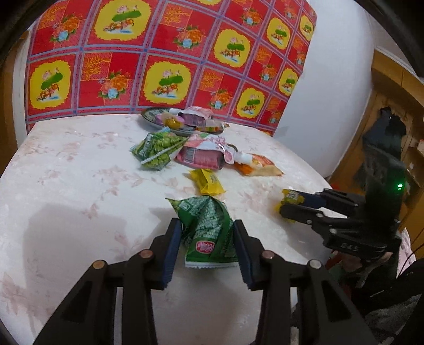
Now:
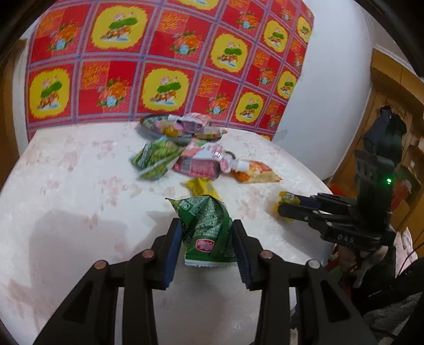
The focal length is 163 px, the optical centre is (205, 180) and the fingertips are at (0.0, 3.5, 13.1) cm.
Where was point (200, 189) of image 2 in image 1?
[203, 180]
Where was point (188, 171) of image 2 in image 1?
[190, 162]
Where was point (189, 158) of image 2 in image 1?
[192, 149]
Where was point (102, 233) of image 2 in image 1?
[102, 223]
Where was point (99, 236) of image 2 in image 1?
[99, 227]
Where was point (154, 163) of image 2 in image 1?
[156, 152]
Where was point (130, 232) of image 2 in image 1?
[130, 223]
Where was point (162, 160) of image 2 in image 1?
[164, 149]
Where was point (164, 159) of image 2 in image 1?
[166, 148]
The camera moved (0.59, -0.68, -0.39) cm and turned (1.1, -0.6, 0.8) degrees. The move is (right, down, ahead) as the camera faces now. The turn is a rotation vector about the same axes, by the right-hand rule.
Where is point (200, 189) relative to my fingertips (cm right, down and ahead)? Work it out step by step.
In image 1: (203, 180)
Lens distortion: small
Without the rotation = (203, 180) rotated by (-1.1, 0.6, -0.8) degrees = (205, 183)
Parallax in y = 183 - 189 = -6 px, too small to triangulate
Depth ≈ 17.7 cm
Right of the camera = (x - centre x) × depth / focal length = (200 - 205) × 17.7 / 163 = -0.5 cm
Down from the camera = (y - centre y) × depth / focal length = (189 - 180) × 17.7 / 163 = 1.0 cm
Offset = (right, down, depth) - fingertips = (-0.5, 1.0, 17.7) - (0.0, 3.5, 13.1) = (-0.5, -2.5, 4.6) cm
Between the fingers? no
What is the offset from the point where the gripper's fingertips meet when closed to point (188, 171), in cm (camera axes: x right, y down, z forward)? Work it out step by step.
In image 1: (190, 162)
Lens distortion: small
Without the rotation = (190, 162) rotated by (-1.1, 0.6, -0.8) degrees = (192, 165)
Parallax in y = 165 - 171 = -6 px, too small to triangulate
Depth ≈ 21.2 cm
Right of the camera = (x - centre x) × depth / focal length = (188 - 205) × 21.2 / 163 = -2.2 cm
Down from the camera = (y - centre y) × depth / focal length = (171 - 180) × 21.2 / 163 = -1.2 cm
Offset = (right, down, depth) - fingertips = (-2.2, -1.2, 21.2) - (0.0, 3.5, 13.1) = (-2.2, -4.7, 8.1) cm
Between the fingers? no
